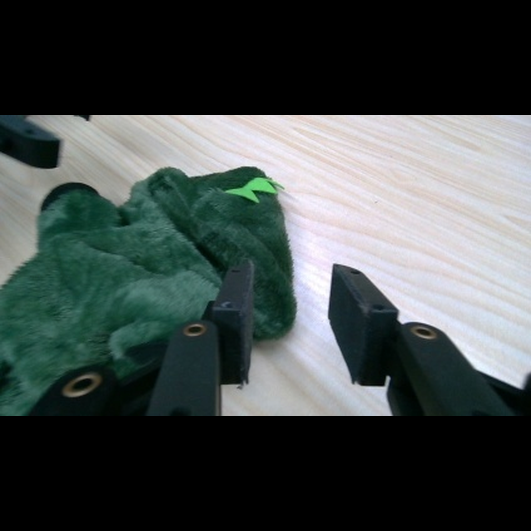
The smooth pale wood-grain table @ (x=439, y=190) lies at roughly 0.21 m from the camera.
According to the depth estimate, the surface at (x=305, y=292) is 0.18 m from the camera.
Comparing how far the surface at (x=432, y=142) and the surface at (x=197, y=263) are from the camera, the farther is the surface at (x=432, y=142).
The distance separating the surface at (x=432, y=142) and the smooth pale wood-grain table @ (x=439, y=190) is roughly 0.05 m.
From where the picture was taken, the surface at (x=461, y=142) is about 0.23 m away.
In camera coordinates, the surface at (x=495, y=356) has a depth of 0.15 m.
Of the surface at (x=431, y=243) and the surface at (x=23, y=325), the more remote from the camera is the surface at (x=431, y=243).
